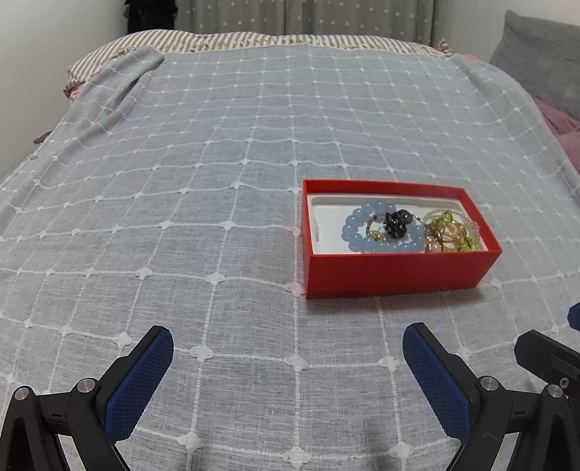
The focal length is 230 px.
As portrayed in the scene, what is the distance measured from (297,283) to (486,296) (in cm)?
19.7

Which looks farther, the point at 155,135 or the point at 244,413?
the point at 155,135

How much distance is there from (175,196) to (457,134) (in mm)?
613

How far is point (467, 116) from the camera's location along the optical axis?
0.562 meters

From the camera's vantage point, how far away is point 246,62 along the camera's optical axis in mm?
721

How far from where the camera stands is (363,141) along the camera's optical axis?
0.448m

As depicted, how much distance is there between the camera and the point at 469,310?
0.681 feet

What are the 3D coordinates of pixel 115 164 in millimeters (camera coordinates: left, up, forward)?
(320, 133, 403)

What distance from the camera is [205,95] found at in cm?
65.4

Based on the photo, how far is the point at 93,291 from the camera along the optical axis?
214 mm

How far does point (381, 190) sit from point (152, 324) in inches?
9.72

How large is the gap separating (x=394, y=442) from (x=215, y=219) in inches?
10.74

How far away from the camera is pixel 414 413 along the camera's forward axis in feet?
0.482

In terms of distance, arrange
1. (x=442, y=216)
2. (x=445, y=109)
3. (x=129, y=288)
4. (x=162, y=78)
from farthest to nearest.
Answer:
(x=162, y=78) > (x=445, y=109) > (x=442, y=216) > (x=129, y=288)

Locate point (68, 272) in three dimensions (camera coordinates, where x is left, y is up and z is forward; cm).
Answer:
(25.6, -4.1, 22.8)

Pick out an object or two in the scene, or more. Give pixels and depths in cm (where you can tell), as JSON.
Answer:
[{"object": "blue bead bracelet", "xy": [354, 232]}, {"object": "white grid", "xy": [216, 180], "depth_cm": 34.9}, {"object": "striped sheet", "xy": [253, 40], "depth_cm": 74.3}, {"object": "red box", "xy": [396, 270], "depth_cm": 19.9}, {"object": "black charm", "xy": [398, 223], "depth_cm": 22.1}]

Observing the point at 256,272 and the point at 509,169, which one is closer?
the point at 256,272

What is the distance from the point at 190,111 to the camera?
584mm
